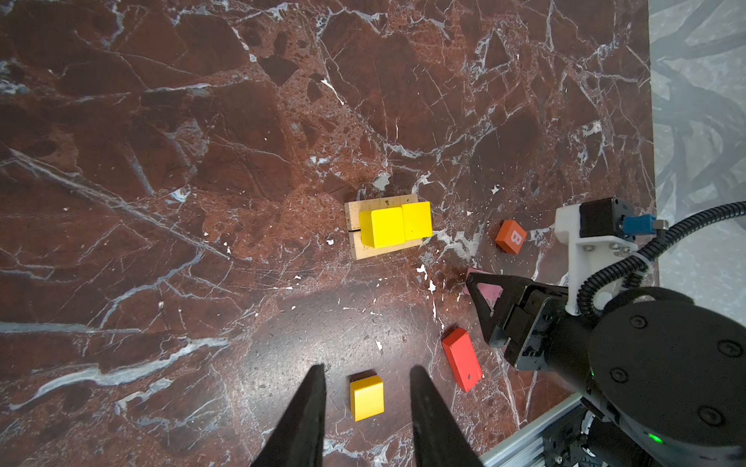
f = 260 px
In a Ken Burns effect going from the yellow-orange cube at pixel 366,390 to the orange cube at pixel 511,236, does the view drift right or left? Answer: right
Rotate this image 180 degrees: would the yellow-orange cube at pixel 366,390 then appear higher than the orange cube at pixel 511,236? Answer: yes
Sliding the yellow-orange cube at pixel 366,390 away from the orange cube at pixel 511,236? Push it left or right, as the camera sees it? Answer: left
